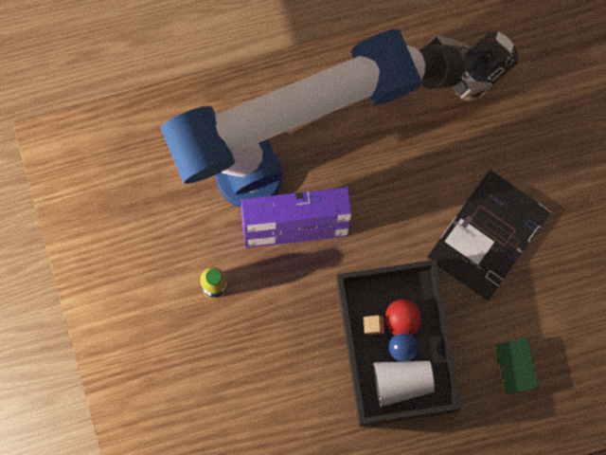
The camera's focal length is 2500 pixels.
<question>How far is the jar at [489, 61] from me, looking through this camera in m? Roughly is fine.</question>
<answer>It's 4.9 meters away.</answer>
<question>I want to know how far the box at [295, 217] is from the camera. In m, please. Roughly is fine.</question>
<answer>4.8 meters.</answer>
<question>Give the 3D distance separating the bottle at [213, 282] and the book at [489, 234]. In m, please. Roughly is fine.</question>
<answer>Best guess: 0.6 meters.</answer>
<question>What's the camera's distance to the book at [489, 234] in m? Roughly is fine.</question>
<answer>It's about 5.0 meters away.</answer>
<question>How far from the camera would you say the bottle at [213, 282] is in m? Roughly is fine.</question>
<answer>About 4.9 meters.</answer>
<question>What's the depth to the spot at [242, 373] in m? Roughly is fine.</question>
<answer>5.0 meters from the camera.</answer>
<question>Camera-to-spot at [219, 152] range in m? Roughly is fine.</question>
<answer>Around 4.5 meters.</answer>
